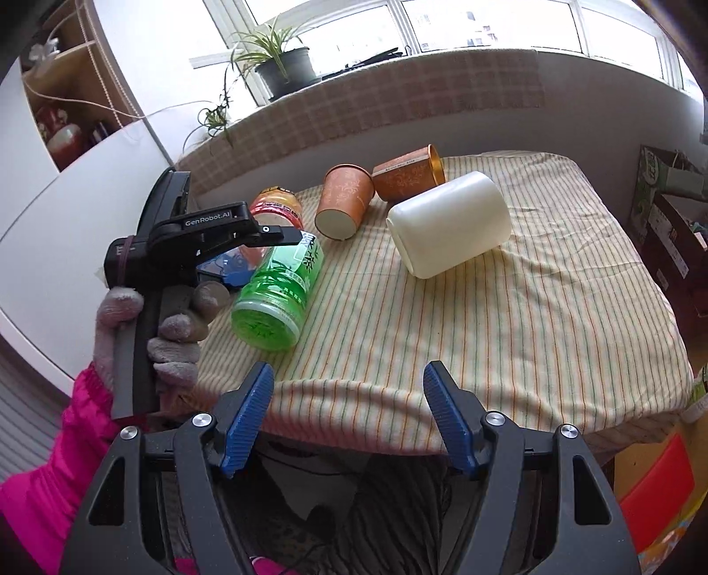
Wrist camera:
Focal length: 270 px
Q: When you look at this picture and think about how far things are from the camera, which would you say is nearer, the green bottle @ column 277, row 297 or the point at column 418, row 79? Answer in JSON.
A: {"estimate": "green bottle @ column 277, row 297"}
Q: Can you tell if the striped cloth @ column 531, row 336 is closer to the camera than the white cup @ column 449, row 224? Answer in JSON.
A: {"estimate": true}
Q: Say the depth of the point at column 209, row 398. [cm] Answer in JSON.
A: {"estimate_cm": 23.8}
